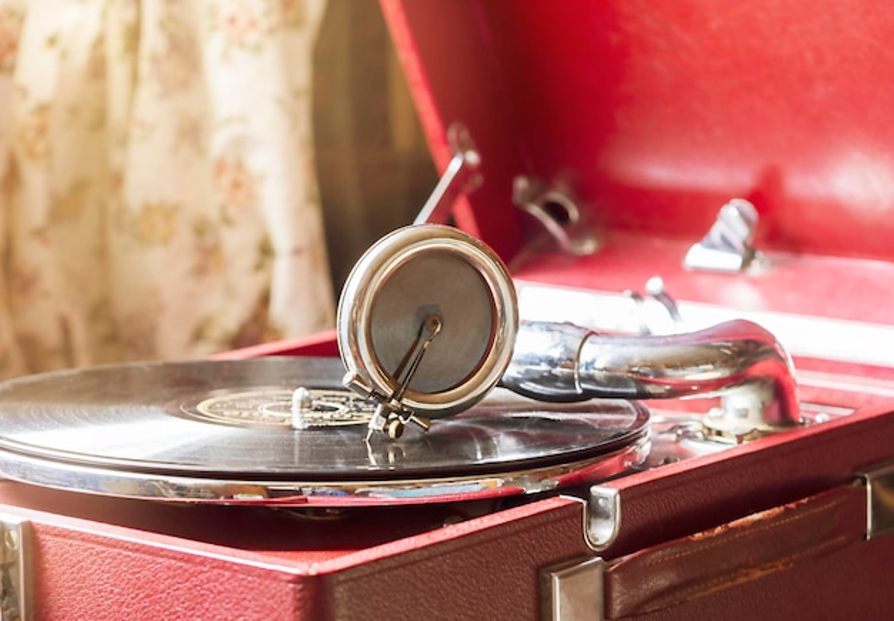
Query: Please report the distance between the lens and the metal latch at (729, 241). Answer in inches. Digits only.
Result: 38.2
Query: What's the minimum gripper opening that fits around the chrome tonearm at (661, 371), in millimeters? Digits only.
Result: 22
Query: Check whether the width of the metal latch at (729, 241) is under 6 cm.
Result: yes
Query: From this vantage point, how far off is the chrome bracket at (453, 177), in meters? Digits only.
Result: 0.975
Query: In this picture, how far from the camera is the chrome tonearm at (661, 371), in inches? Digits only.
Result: 31.2
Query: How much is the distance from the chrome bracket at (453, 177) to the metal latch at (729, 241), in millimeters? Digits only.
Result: 125
